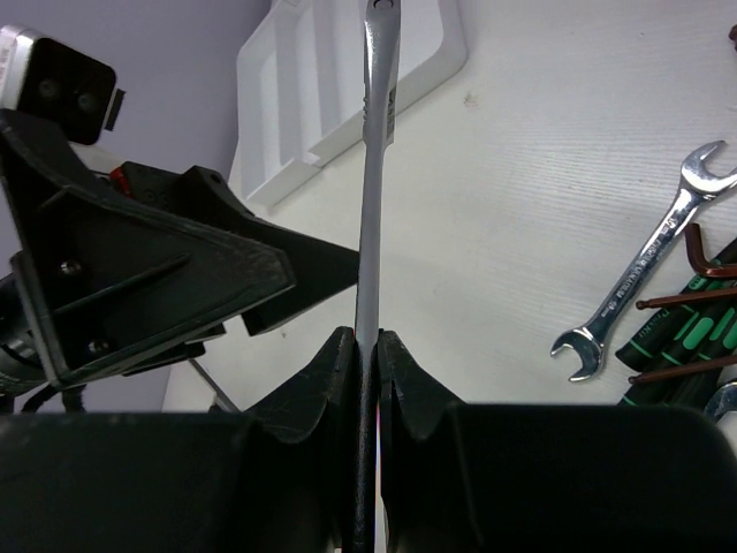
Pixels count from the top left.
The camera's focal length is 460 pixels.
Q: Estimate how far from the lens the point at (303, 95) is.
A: 62.0 cm
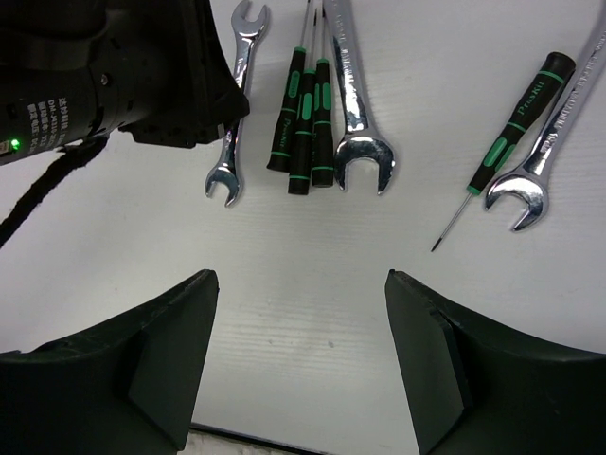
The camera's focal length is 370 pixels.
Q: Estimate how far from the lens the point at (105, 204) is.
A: 37.1 cm
